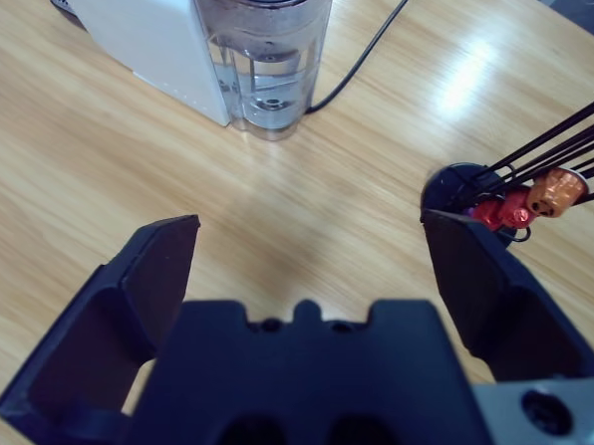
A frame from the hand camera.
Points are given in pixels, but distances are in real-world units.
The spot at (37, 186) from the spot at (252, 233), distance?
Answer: 22.4cm
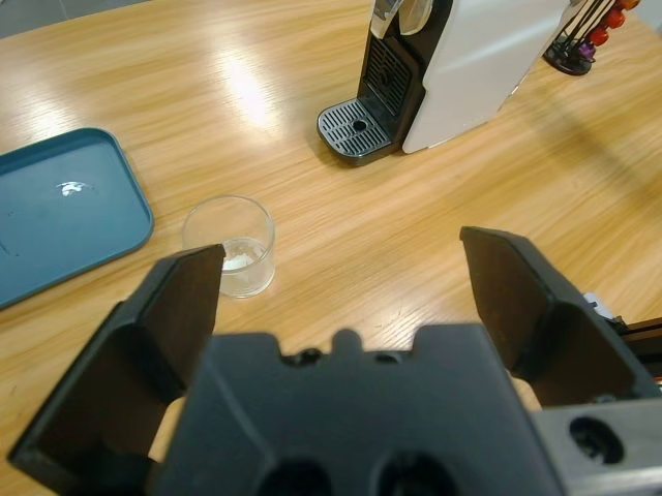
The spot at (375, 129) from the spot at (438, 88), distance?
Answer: 9.1cm
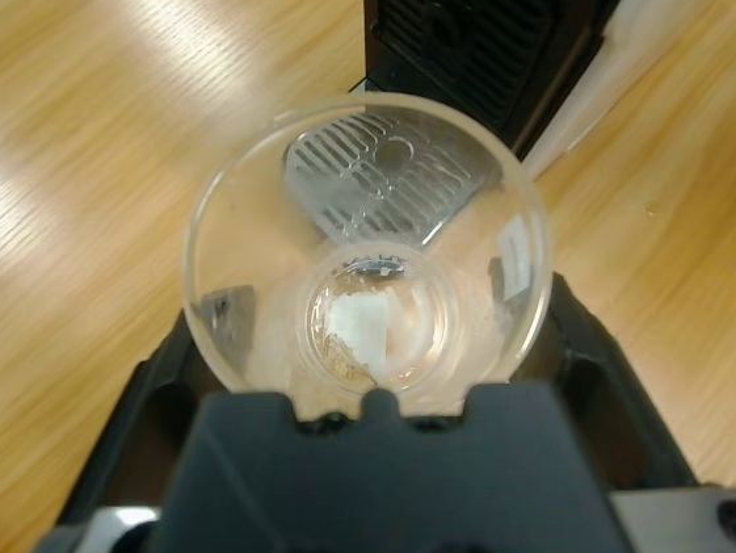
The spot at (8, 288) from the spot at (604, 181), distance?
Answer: 32.3cm
